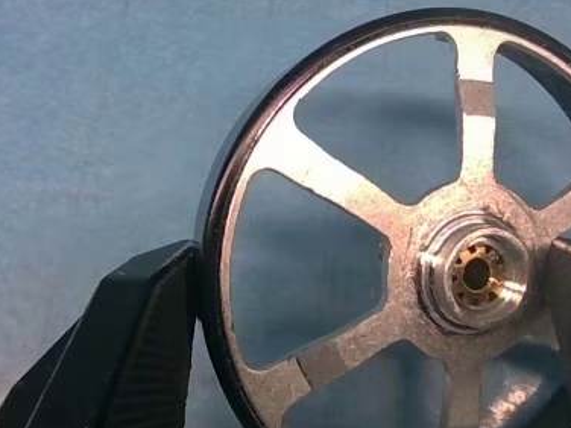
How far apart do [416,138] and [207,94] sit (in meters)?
0.053

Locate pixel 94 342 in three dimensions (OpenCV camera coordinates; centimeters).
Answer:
(-2.2, 1.5, 7.1)

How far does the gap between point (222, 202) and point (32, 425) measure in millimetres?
40

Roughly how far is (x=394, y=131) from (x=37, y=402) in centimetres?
10.3

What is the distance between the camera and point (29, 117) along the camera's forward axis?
148mm

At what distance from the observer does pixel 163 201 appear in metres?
0.139

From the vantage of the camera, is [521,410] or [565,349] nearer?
[565,349]

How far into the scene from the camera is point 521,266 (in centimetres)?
9.5

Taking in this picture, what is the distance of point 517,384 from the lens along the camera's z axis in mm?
115

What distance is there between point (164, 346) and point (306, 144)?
0.036 m

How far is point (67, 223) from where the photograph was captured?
138 millimetres

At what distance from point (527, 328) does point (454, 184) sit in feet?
0.088

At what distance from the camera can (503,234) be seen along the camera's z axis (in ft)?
0.309

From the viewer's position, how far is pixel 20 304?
5.15 inches

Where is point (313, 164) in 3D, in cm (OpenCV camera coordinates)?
(0.4, -0.7, 9.2)

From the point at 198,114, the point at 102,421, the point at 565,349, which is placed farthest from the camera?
the point at 198,114

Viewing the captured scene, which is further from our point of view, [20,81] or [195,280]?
[20,81]

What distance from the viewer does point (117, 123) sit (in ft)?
0.482

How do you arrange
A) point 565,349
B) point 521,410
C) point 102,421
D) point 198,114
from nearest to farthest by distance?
point 102,421 < point 565,349 < point 521,410 < point 198,114

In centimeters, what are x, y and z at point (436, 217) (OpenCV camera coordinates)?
(2.4, 0.1, 9.4)

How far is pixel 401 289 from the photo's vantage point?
9.3 cm

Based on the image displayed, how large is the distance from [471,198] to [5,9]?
134mm

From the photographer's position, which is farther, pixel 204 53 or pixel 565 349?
pixel 204 53
